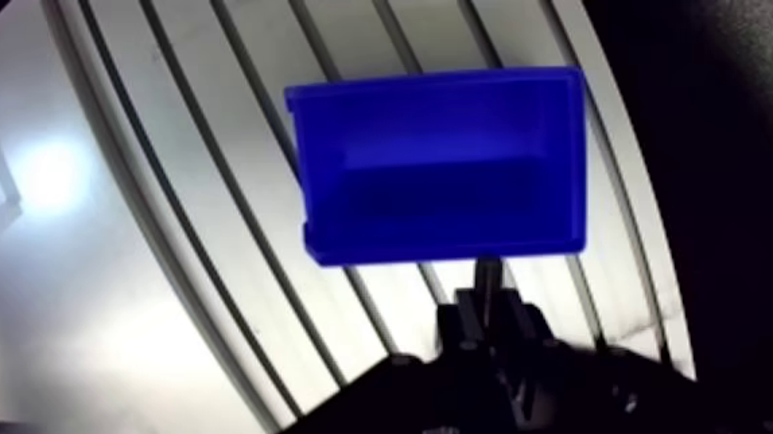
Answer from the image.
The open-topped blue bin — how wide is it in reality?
0.103 m
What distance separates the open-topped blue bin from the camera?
0.339 m
